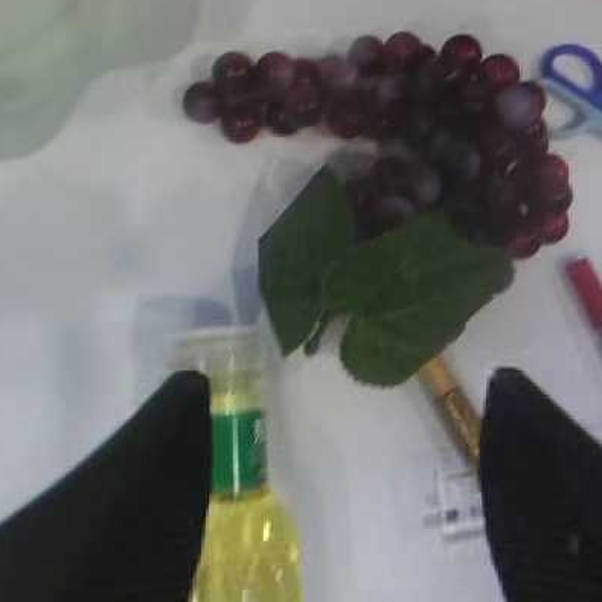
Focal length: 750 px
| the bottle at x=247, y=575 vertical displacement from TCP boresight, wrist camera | Down: 12.7 cm. |
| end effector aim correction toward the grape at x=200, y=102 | Left: 6.1 cm and up: 0.6 cm. |
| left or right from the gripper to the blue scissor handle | Right. |
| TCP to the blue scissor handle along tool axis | 27.9 cm. |
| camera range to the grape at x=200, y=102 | 32.2 cm. |
